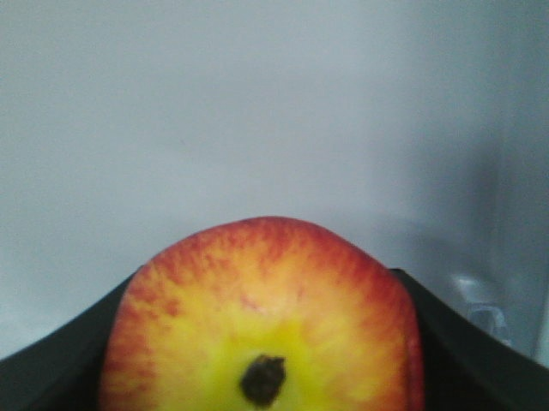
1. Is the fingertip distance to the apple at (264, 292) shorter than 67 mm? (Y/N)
Y
